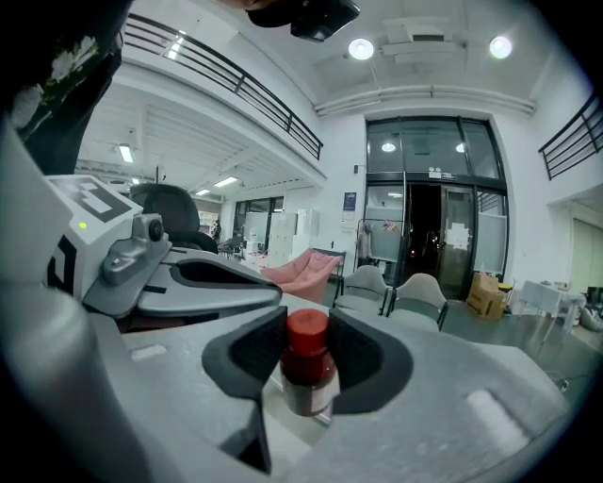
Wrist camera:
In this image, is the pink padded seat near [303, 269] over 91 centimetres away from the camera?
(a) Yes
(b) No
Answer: a
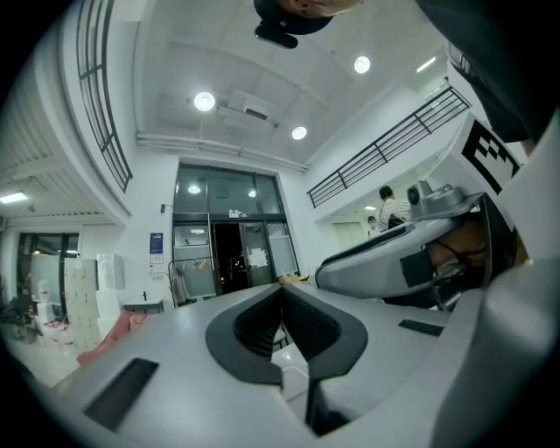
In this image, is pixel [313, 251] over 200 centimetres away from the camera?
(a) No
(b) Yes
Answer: b
